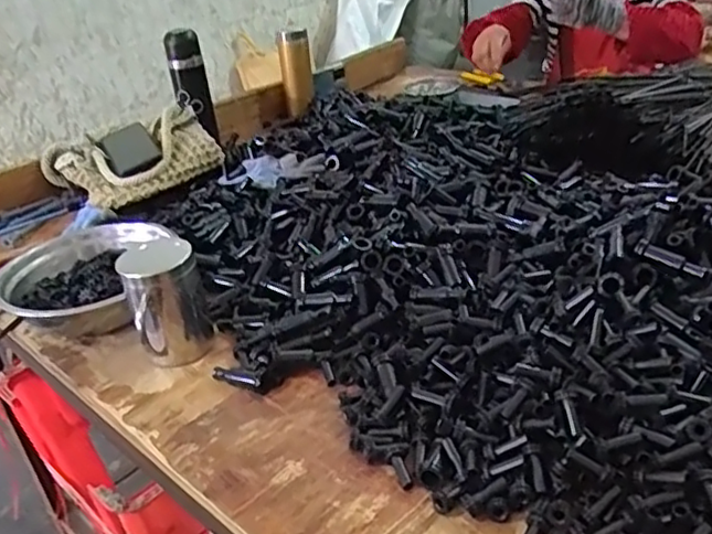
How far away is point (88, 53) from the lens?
8.114ft

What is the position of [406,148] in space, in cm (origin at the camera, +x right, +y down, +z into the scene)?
(7.5, -17.5, 99.1)

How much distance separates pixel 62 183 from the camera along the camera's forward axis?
44.07 inches

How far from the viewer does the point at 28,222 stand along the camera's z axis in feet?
3.520

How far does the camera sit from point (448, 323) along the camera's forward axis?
0.648 metres

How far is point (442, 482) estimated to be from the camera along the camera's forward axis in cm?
53.7

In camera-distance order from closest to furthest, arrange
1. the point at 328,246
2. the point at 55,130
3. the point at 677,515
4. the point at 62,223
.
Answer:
1. the point at 677,515
2. the point at 328,246
3. the point at 62,223
4. the point at 55,130

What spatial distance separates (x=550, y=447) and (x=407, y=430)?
0.403 ft

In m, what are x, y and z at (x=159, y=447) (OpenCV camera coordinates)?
(-0.183, 0.168, 0.626)

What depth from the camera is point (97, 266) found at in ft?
2.821

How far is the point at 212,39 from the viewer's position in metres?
2.784

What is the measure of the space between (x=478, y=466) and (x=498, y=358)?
0.103 metres

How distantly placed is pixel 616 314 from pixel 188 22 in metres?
2.486

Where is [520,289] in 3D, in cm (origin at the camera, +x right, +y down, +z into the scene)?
(15.6, 2.1, 63.8)

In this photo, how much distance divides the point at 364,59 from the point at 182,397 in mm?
1047

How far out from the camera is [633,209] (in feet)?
2.315

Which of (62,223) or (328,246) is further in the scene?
(62,223)

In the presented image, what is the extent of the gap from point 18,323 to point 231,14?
87.07 inches

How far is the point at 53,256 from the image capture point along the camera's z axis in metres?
0.872

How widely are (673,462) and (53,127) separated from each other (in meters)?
2.498

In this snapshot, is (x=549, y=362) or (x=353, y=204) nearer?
(x=549, y=362)

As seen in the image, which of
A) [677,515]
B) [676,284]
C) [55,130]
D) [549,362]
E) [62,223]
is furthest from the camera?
[55,130]

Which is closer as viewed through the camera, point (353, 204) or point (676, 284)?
point (676, 284)
